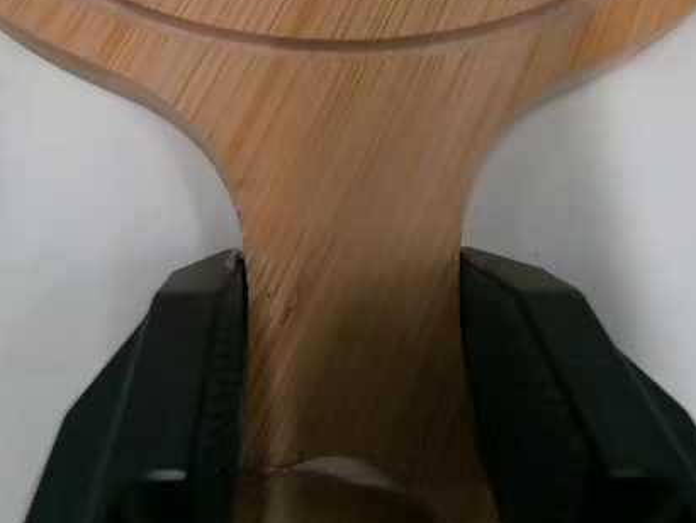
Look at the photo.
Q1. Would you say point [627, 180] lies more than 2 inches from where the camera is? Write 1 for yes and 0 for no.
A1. 1

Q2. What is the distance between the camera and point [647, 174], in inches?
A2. Around 4.4 inches.

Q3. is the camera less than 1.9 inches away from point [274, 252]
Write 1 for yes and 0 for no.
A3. 0

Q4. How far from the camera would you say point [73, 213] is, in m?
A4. Roughly 0.105 meters from the viewpoint.

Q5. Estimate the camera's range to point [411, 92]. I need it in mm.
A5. Approximately 95 millimeters.

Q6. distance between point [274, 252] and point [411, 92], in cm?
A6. Around 3.1 centimeters, point to point.

